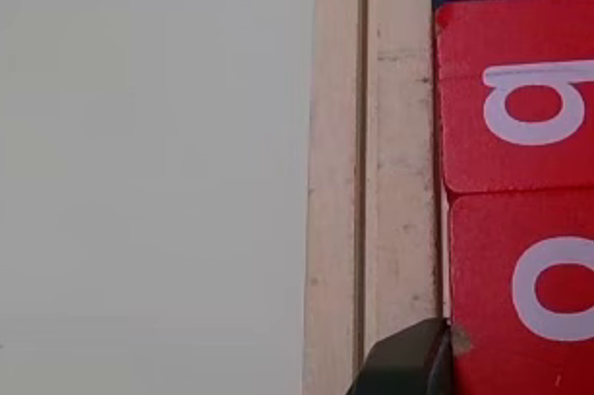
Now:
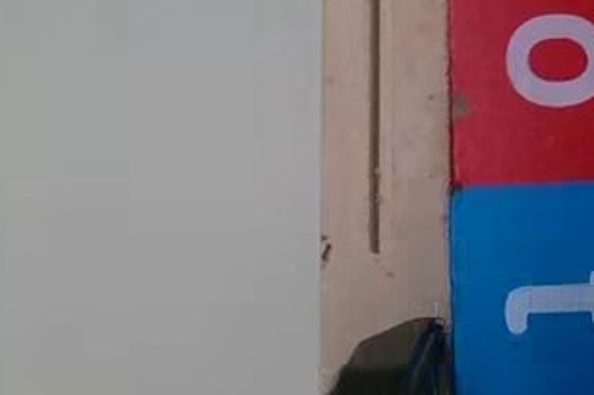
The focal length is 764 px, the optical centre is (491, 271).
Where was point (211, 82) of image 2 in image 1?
[198, 277]
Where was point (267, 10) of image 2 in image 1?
[256, 205]
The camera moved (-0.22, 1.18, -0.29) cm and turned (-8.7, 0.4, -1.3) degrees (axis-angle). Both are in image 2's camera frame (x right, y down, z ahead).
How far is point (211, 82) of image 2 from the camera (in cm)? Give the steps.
Same point in image 1: (198, 277)
Lens distortion: small
Corrected for the turn = (198, 277) rotated by (8.7, -0.4, 1.3) degrees = (190, 153)
Disparity in y = 153 - 82 = 71 px
Pixels from centre = 153 - 271 = -118 px
Depth = (focal length * move down - pixels from centre * move ahead) / disparity = (764 * 1.18 - (-118) * (-0.29)) / 71 = (901.52 - 34.22) / 71 = 867.3 / 71 = 12.2 cm
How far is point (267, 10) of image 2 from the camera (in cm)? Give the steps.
Same point in image 1: (256, 205)
Lens distortion: small
Corrected for the turn = (256, 205) rotated by (8.7, -0.4, 1.3) degrees = (247, 80)
Disparity in y = 80 - 10 = 70 px
Pixels from centre = 80 - 271 = -191 px
Depth = (focal length * move down - pixels from centre * move ahead) / disparity = (764 * 1.18 - (-191) * (-0.29)) / 70 = (901.52 - 55.39) / 70 = 846.13 / 70 = 12.1 cm
